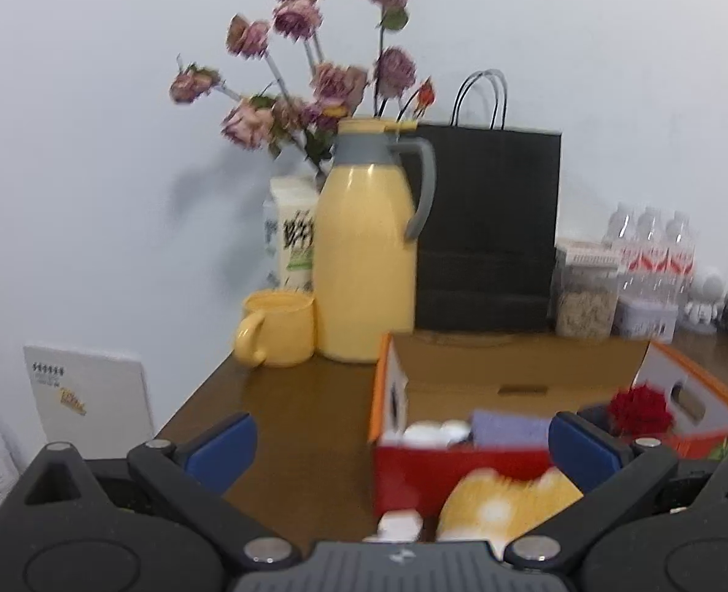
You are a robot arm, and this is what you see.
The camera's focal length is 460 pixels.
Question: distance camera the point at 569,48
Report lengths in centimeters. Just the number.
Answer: 68.5

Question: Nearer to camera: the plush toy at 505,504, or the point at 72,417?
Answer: plush toy at 505,504

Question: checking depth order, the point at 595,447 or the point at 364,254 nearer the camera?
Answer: point at 595,447

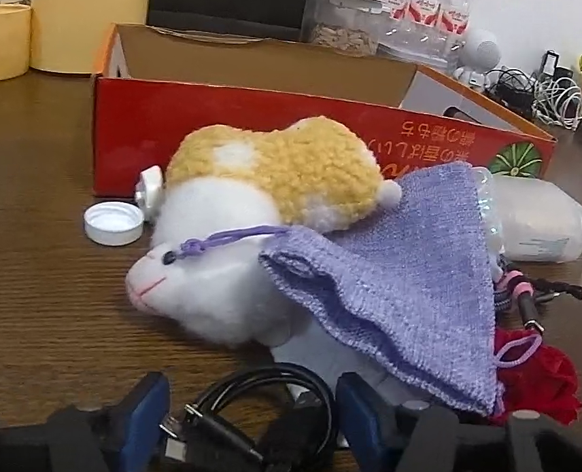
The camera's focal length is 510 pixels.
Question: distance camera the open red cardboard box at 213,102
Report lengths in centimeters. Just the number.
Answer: 26.2

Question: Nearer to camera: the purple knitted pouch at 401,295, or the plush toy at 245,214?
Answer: purple knitted pouch

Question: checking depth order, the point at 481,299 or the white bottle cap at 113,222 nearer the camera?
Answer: point at 481,299

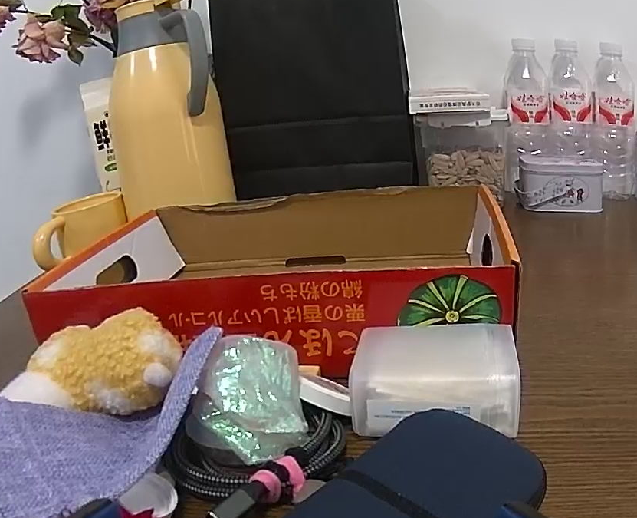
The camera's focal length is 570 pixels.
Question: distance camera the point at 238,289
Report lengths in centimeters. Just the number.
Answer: 33.0

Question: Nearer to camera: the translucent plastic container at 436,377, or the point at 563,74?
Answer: translucent plastic container at 436,377

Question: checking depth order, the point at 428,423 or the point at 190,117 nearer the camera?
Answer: point at 428,423

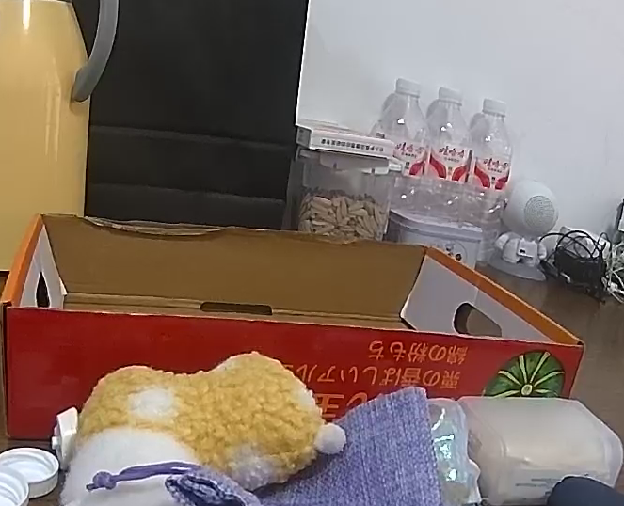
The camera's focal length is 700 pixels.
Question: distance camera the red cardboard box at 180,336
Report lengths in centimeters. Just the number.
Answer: 32.4

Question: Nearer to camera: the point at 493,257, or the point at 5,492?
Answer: point at 5,492

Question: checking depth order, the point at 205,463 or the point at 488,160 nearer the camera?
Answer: point at 205,463

